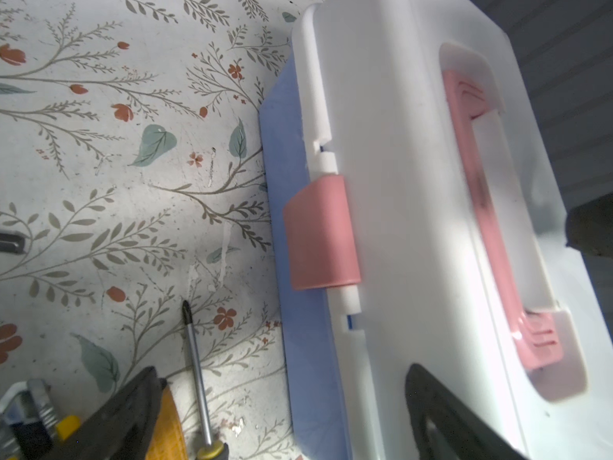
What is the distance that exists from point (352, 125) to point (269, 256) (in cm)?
10.5

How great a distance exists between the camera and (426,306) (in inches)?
3.90

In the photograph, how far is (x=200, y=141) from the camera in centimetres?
18.1

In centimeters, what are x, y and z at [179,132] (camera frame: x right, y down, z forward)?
(-8.8, -6.3, 17.4)

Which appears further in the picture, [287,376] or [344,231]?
[287,376]

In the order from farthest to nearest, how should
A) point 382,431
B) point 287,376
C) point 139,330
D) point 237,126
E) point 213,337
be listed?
point 237,126 → point 287,376 → point 213,337 → point 139,330 → point 382,431

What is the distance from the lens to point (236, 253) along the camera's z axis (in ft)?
0.584

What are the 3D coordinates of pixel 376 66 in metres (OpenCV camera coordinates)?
(0.029, -0.065, 0.115)

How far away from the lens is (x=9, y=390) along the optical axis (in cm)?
9.8

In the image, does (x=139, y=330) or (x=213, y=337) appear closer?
(x=139, y=330)

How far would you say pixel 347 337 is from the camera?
0.119 metres

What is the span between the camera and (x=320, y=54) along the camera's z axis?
140mm

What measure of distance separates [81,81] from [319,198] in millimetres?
158

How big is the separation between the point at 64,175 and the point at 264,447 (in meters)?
0.189

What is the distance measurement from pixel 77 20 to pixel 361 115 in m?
0.186

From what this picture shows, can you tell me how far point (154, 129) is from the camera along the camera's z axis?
16.4 centimetres

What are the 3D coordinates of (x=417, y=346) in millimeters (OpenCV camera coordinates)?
(41, 40, 101)

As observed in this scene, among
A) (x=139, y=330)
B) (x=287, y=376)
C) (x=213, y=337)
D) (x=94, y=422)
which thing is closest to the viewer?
(x=94, y=422)

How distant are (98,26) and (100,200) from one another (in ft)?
0.362

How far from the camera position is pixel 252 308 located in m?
0.176

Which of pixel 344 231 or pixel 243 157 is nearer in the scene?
pixel 344 231

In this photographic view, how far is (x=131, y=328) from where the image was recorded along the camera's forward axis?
0.134 meters

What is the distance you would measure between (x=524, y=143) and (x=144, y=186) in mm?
220
